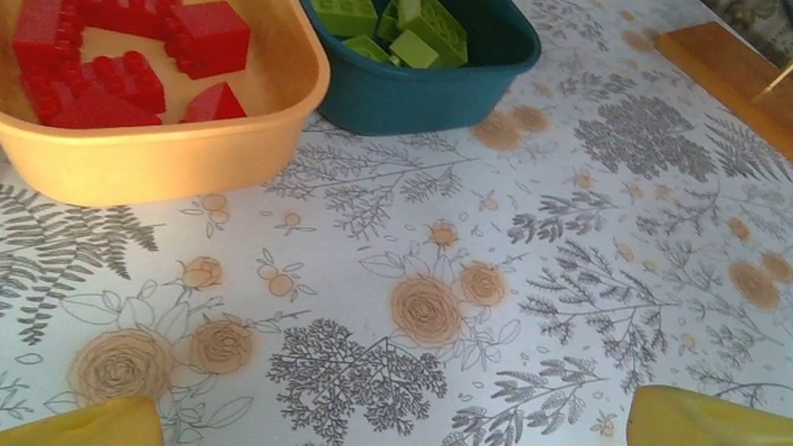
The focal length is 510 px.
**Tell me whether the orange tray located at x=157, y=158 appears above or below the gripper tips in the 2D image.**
above

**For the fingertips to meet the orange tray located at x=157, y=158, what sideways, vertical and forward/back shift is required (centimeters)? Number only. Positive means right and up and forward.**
(-10.2, +0.3, +14.5)

